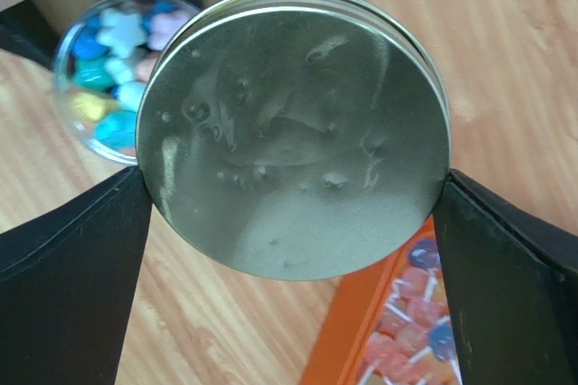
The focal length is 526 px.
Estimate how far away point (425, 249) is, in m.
0.348
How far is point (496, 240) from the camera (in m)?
0.098
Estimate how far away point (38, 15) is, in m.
0.268
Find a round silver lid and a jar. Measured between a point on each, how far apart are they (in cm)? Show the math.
Round silver lid: at (294, 131), depth ≈ 13.2 cm
Jar: at (104, 79), depth ≈ 26.3 cm
Difference in the image plane ≈ 9.7 cm
Depth difference = 26.3 − 13.2 = 13.1 cm
Distance = √(difference in the image plane² + depth difference²) = √(9.7² + 13.1²) = 16.3 cm
